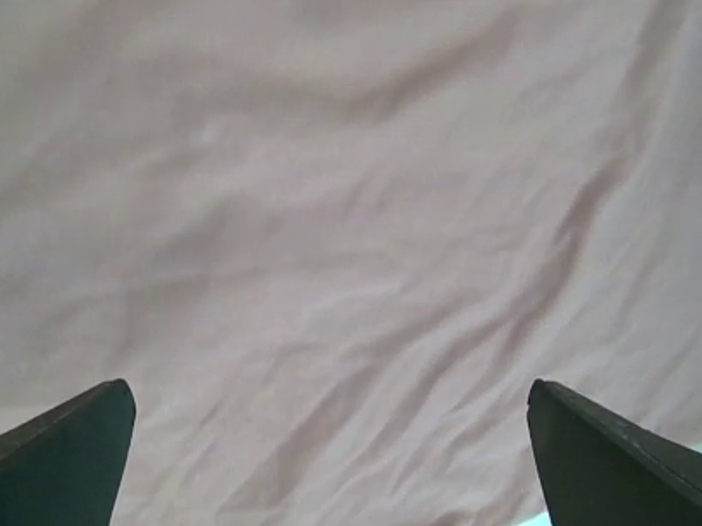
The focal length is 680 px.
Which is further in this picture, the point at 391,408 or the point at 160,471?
the point at 391,408

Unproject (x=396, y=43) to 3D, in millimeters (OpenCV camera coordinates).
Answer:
(16, -83, 263)

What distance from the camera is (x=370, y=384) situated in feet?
0.989

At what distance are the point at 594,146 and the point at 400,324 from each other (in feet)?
0.437

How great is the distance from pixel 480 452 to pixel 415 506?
4.7 centimetres

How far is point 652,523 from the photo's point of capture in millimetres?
89

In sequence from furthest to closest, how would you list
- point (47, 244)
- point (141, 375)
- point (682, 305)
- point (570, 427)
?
point (682, 305) > point (141, 375) > point (47, 244) > point (570, 427)

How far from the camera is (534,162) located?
1.044 feet

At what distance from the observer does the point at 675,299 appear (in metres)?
0.413

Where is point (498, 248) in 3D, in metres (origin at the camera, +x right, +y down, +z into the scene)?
(0.068, -0.006, 0.321)

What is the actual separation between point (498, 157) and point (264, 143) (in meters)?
0.115

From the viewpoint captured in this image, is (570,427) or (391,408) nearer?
(570,427)

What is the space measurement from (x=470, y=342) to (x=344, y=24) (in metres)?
0.160

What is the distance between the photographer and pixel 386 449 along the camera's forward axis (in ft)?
1.040

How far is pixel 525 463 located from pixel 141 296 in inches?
9.77

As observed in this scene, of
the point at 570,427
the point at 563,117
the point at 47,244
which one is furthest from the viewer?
the point at 563,117

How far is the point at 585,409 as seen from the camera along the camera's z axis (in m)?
0.119

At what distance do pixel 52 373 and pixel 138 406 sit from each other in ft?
0.112

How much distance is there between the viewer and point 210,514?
0.892 feet

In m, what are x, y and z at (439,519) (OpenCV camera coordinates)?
(0.046, 0.138, 0.351)

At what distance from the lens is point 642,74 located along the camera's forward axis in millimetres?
339

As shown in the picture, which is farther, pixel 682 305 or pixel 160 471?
pixel 682 305

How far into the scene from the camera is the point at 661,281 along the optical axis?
0.400 m
